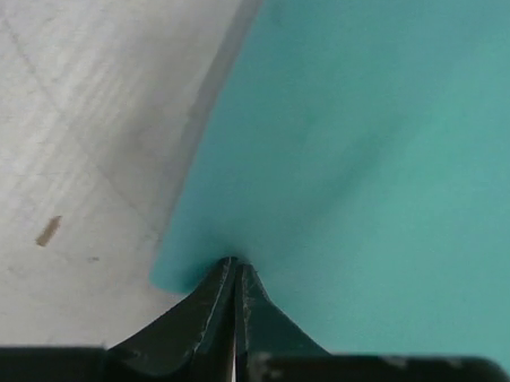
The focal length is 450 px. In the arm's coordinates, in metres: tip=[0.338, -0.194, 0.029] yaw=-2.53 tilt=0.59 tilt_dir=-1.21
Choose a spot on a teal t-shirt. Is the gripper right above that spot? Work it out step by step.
Teal t-shirt: pixel (402, 148)
Going straight down, the gripper lands at: (232, 260)
Gap right in the picture ≈ 0.059 m
Gap up in the picture ≈ 0.039 m
Picture right, in the arm's axes = (cos(yaw), sin(yaw)) = (cos(-2.53), sin(-2.53)) = (-0.819, -0.574)
Picture up, in the arm's axes = (-sin(yaw), cos(yaw)) = (0.574, -0.819)
Move = gap right × picture right + gap up × picture up = 0.059 × (-0.819, -0.574) + 0.039 × (0.574, -0.819) = (-0.026, -0.066) m
New position = tip + move = (0.338, -0.194) + (-0.026, -0.066) = (0.312, -0.260) m
Distance to move = √((-0.026)² + (-0.066)²) = 0.071 m
Lined up (within 0.02 m)? 0.071 ≥ 0.02, so no
